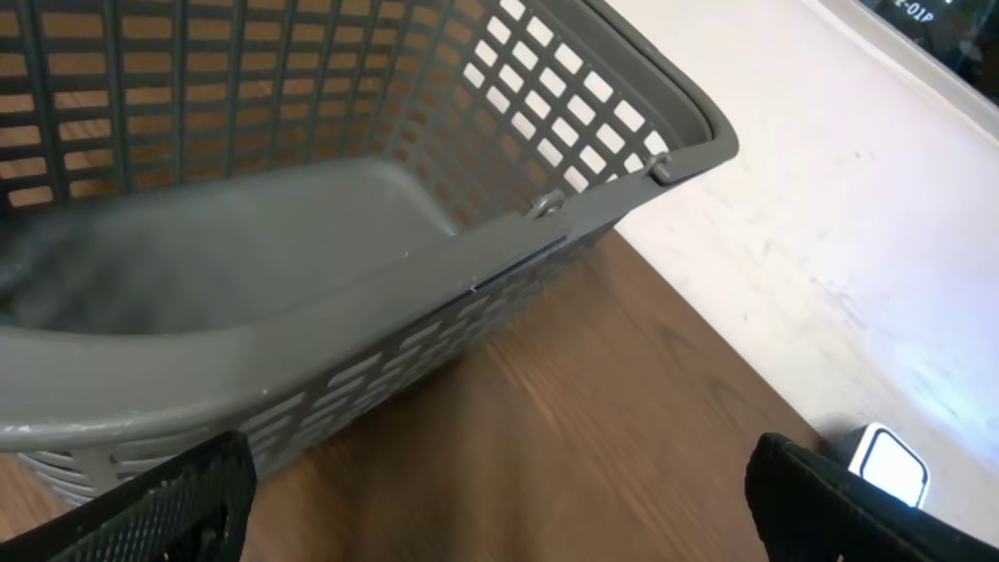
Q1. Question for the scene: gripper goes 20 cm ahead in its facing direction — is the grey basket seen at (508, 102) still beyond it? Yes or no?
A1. yes

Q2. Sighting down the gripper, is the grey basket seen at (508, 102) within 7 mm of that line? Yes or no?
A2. no

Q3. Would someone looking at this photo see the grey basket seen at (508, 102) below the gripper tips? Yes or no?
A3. no

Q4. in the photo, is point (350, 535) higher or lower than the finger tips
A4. lower

